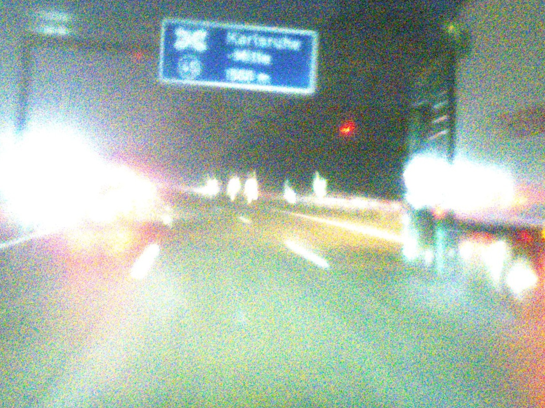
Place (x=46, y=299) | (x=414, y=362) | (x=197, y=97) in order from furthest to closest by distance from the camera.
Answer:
(x=197, y=97), (x=46, y=299), (x=414, y=362)

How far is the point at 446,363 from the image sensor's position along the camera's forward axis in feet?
20.9

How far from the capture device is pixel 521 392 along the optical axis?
5542 mm

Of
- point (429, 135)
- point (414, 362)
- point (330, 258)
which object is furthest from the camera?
point (330, 258)

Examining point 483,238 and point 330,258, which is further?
point 330,258

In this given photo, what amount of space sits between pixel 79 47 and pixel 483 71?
2221 cm

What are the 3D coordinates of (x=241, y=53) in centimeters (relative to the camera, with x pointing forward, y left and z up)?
(2978, 129, 603)

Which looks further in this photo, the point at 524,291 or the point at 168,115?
the point at 168,115

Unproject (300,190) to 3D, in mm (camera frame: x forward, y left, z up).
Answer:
(65221, -2553, 1152)

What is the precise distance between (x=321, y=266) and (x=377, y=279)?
223cm

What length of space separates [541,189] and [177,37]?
23.2 m

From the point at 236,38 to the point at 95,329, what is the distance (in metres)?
23.5

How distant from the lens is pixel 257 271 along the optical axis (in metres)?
13.5

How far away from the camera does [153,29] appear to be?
29152 mm

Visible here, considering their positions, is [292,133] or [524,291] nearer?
[524,291]

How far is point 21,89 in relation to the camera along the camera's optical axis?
95.0 feet

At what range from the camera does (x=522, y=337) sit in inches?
294

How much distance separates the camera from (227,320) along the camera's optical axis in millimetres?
8365

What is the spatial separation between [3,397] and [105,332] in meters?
2.38

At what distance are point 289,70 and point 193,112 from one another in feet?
14.3

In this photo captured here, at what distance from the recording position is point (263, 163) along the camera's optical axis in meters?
30.2

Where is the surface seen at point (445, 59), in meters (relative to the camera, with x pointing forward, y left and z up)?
(11.67, -2.79, 2.23)

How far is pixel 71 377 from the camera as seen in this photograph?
18.8ft
